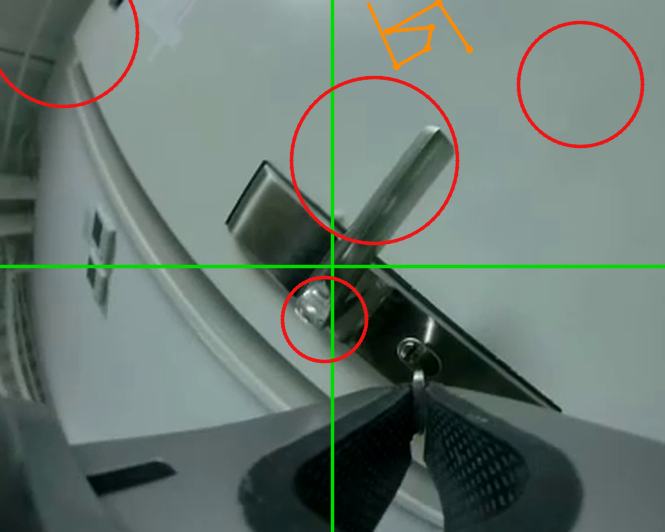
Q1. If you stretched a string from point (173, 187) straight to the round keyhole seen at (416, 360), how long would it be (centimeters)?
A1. 30.1 cm

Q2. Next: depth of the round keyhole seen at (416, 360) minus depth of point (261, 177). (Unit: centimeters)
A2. -4.3 cm

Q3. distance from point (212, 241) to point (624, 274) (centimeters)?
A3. 35.9 cm

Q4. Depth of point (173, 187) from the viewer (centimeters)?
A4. 29.5 cm

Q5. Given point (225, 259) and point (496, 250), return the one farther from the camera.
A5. point (225, 259)

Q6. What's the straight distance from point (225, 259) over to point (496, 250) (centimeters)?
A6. 24.0 cm

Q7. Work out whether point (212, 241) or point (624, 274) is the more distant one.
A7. point (212, 241)

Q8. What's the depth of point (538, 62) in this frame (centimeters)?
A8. 13.1 cm

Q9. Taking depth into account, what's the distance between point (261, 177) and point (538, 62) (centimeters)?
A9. 24.2 cm

